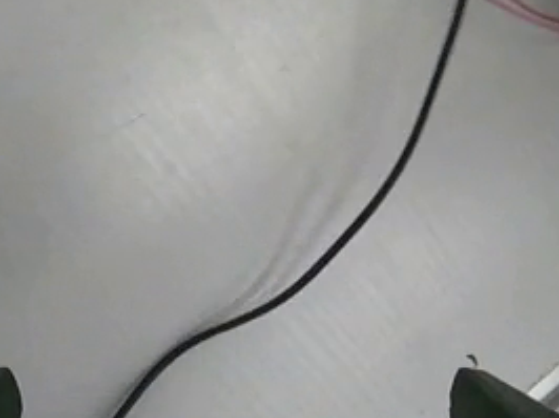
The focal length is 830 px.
Is the surface at (x=316, y=398) nearer than 200 millimetres to the camera or not?

no

Determine the distance from the surface at (x=129, y=406) to the surface at (x=194, y=122). Give it in millimetres. A rough figure will do. Use a full sentence.

The vector from the surface at (x=129, y=406) to the surface at (x=194, y=122) has a length of 101 millimetres.

Tell me if the surface at (x=387, y=221) is nearer to the camera than 140 millimetres.

no

Which has the lower depth value, the surface at (x=194, y=282) or the surface at (x=11, y=402)? Use a full sentence.

Comparing the surface at (x=194, y=282) and the surface at (x=11, y=402), the smaller distance from the camera belongs to the surface at (x=11, y=402).

What's the distance to the surface at (x=129, y=406) from the camera position? Give it in millimetres. A rough figure will do. Use a full sentence.

In camera coordinates, the surface at (x=129, y=406) has a depth of 279 millimetres.

How far back from the lens is the surface at (x=194, y=122)? Give it in millimetres. A rough figure will do. Use a full sentence.

From where the picture was taken, the surface at (x=194, y=122) is about 282 millimetres away.

If I'm looking through this camera, how far away is the surface at (x=526, y=194)? Give it in millimetres. A rough figure will do. Use a full sentence.

The distance from the camera to the surface at (x=526, y=194) comes out to 315 millimetres.

